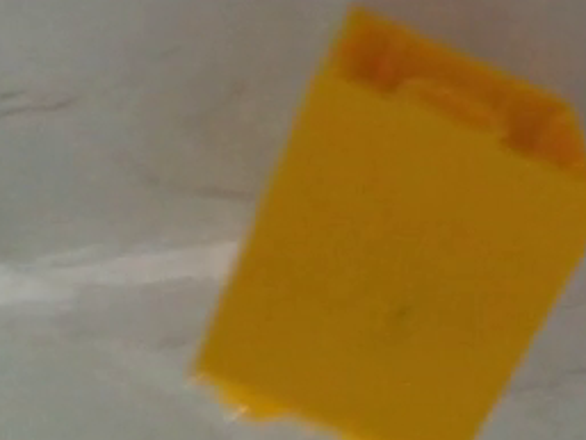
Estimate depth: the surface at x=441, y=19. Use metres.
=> 0.111 metres.
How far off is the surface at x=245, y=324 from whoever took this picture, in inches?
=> 3.9 inches.
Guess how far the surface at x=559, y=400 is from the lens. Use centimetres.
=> 13.2 centimetres.
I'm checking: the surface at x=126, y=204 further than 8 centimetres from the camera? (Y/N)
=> Y.
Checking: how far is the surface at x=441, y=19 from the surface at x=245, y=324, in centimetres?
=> 4.5 centimetres.
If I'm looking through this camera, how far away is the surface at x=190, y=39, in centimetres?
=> 11.7 centimetres.
